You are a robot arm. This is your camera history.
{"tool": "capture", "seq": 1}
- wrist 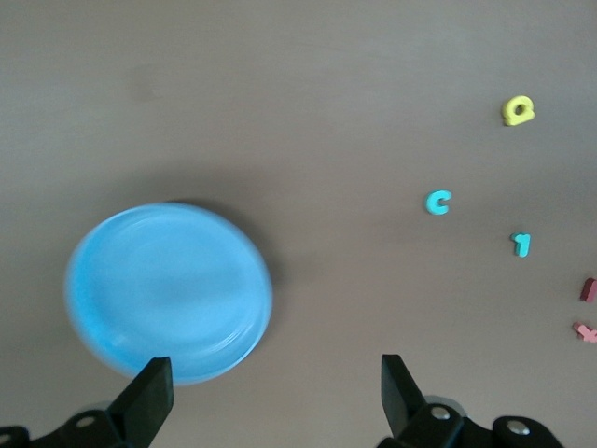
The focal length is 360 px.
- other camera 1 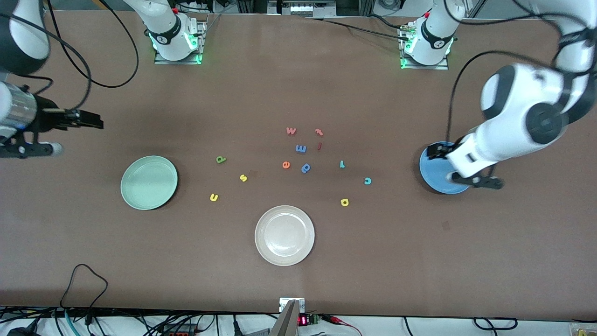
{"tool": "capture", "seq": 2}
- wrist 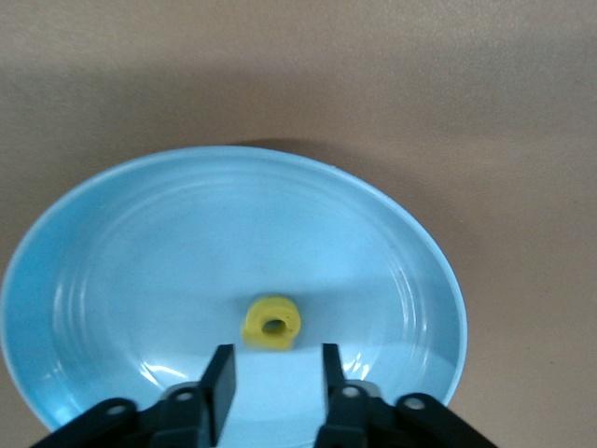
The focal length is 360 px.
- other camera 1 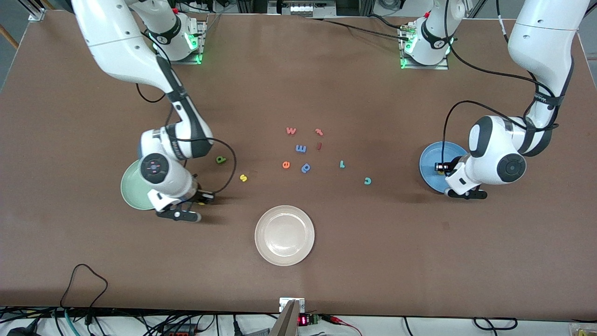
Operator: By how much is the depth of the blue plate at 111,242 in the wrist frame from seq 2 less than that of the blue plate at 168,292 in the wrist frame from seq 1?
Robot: 24.4 cm.
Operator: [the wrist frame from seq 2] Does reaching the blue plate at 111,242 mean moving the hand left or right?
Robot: Left.
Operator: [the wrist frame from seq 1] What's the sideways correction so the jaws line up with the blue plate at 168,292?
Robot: Left 13.3 cm.
